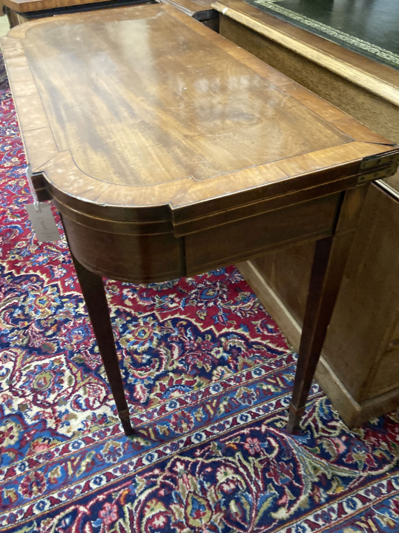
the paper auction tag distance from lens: 4 feet
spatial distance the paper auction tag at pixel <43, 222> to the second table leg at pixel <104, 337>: 1 foot
